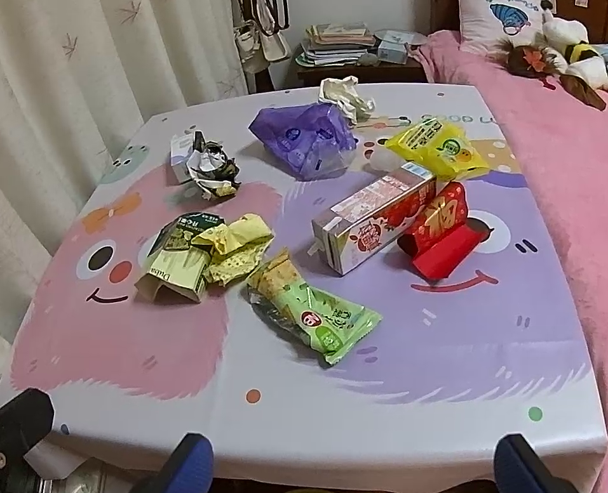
How far is the cartoon-print counter at <416, 420> to the green plastic snack packet at <316, 317> (mm)?
=> 116
How much farther from the camera is the green plastic snack packet at <316, 317> than the cartoon-print counter at <416, 420> (mm)?
=> 55
Point <273, 129> — depth (mm)?
=> 523
Order point <389, 68> and point <195, 13> by distance to the camera: which is closest?
=> point <195, 13>
